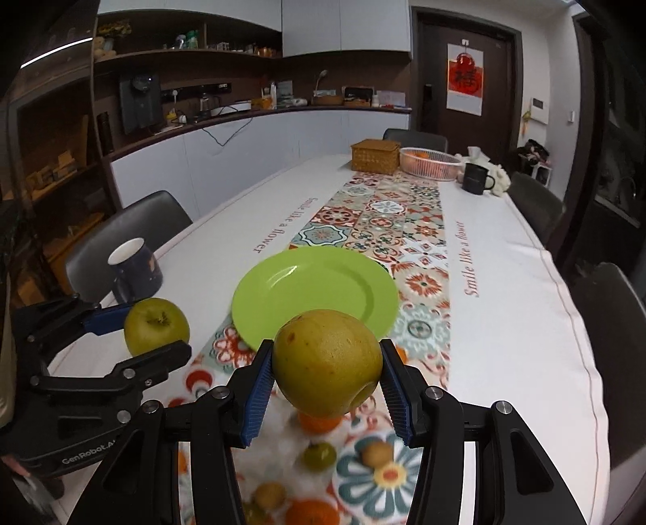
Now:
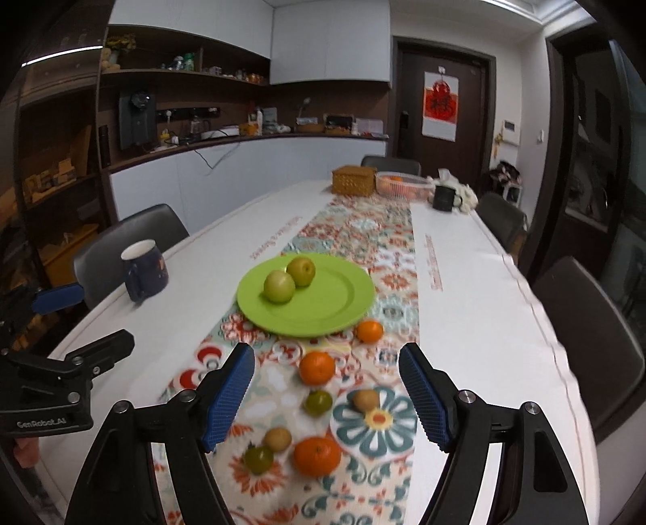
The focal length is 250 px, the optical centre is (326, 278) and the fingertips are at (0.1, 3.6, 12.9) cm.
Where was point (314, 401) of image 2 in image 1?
[315, 457]
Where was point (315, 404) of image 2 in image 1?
[316, 460]
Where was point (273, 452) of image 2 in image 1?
[264, 509]
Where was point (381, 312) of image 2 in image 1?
[405, 328]
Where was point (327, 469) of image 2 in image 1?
out of view
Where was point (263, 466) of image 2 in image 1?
[253, 522]
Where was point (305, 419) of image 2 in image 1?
[303, 472]
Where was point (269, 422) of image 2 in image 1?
[263, 470]
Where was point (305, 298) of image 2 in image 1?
[313, 308]
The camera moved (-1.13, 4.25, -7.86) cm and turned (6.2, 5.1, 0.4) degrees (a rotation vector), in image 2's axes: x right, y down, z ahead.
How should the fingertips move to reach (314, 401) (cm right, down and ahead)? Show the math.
Same point in image 1: (315, 457)
Lens distortion: too large to triangulate
Estimated depth ≈ 22.6 cm
Right of the camera ≈ -1.2 cm
Down from the camera ≈ 12.2 cm
From the fingertips = (right, down, depth) - fingertips = (-1.2, 12.2, 22.6) - (0.1, 3.6, 12.9) = (-1.3, 8.6, 9.7) cm
Between the fingers? no
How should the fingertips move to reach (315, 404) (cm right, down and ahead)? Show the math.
Same point in image 1: (316, 460)
Lens distortion: too large to triangulate
Estimated depth ≈ 22.4 cm
Right of the camera ≈ -1.1 cm
Down from the camera ≈ 12.5 cm
From the fingertips = (right, down, depth) - fingertips = (-1.1, 12.5, 22.4) - (0.1, 3.6, 12.9) = (-1.2, 8.9, 9.5) cm
Between the fingers? no
